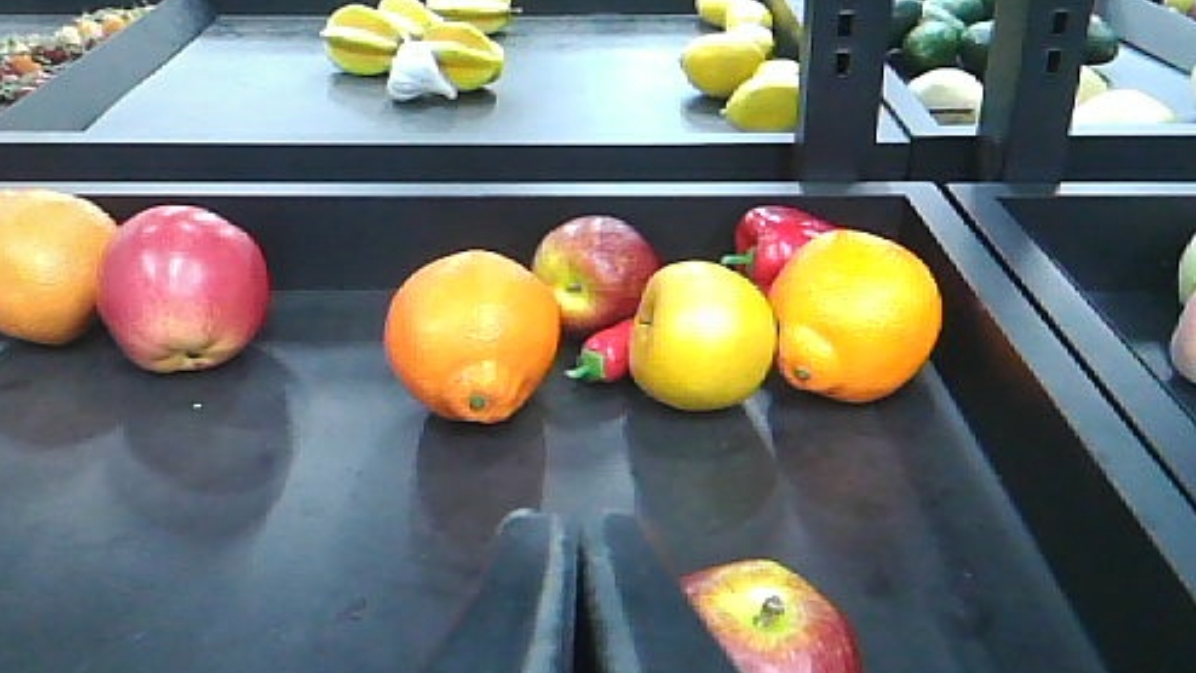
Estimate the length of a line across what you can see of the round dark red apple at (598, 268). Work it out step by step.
Physical size: about 6.8 cm
Edge pixels: (571, 220), (625, 315)
Size in the image = sqrt((625 - 571)^2 + (315 - 220)^2) = 109 px
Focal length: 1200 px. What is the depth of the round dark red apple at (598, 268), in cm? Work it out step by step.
Depth = focal length * physical size / size in the image = 1200 * 6.8 / 109 = 74.9 cm
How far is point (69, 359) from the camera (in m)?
0.743
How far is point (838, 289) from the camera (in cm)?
65.2
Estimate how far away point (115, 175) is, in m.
0.900
